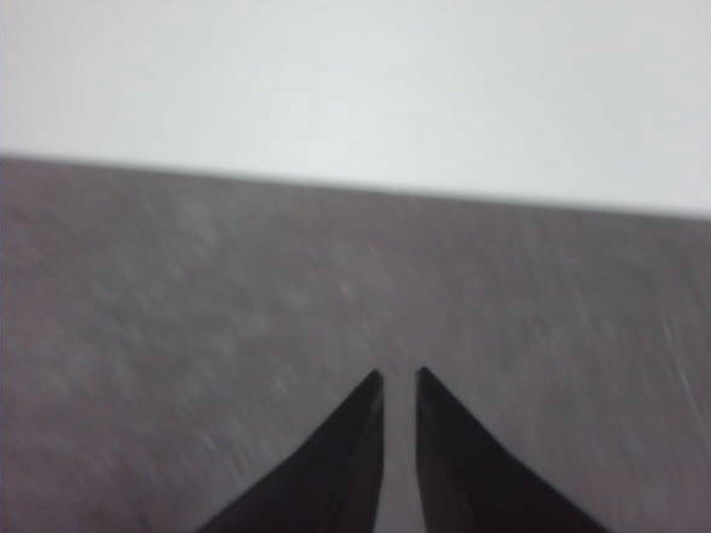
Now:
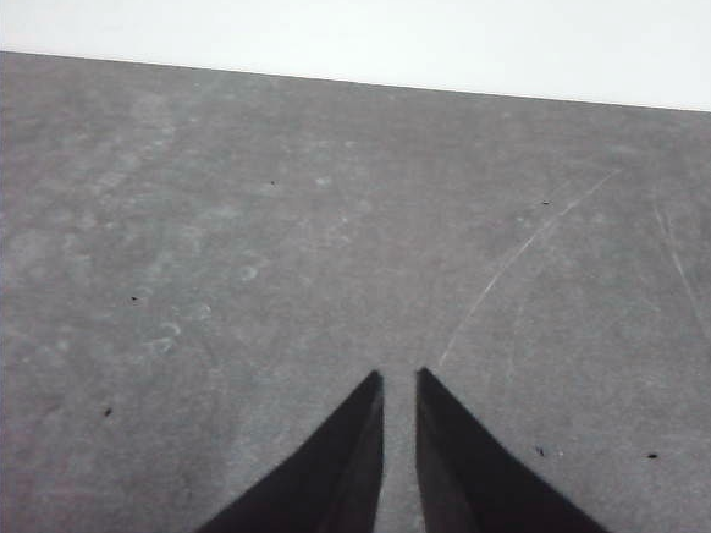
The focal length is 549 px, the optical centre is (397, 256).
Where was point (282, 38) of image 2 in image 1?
[316, 150]
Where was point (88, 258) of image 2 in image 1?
[136, 374]
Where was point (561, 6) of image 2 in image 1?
[572, 124]
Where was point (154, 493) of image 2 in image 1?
out of view
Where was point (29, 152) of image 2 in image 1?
[85, 263]
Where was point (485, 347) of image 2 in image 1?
hidden
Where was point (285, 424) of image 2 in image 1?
out of view
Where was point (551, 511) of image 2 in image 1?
on the gripper
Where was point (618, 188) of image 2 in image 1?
[630, 301]
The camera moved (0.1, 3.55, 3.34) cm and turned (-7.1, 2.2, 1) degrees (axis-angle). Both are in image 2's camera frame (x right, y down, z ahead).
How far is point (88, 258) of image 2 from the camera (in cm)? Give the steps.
Same point in image 1: (136, 374)
Lens distortion: small
Corrected for the turn = (136, 374) rotated by (7.1, -2.2, -1) degrees = (117, 311)
Disparity in y = 311 - 258 = 53 px
Pixels from centre = 311 - 256 = 55 px
Depth = (focal length * move down - pixels from centre * move ahead) / disparity = (549 * 3.55 - 55 * 3.34) / 53 = (1948.95 - 183.7) / 53 = 1765.25 / 53 = 33.3 cm
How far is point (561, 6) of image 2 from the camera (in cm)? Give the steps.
Same point in image 1: (572, 124)
Lens distortion: small
Corrected for the turn = (572, 124) rotated by (7.1, -2.2, -1) degrees = (552, 48)
Disparity in y = 48 - 6 = 42 px
Pixels from centre = 48 - 256 = -208 px
Depth = (focal length * move down - pixels from centre * move ahead) / disparity = (549 * 3.55 - (-208) * 3.34) / 42 = (1948.95 - (-694.72)) / 42 = 2643.67 / 42 = 62.9 cm
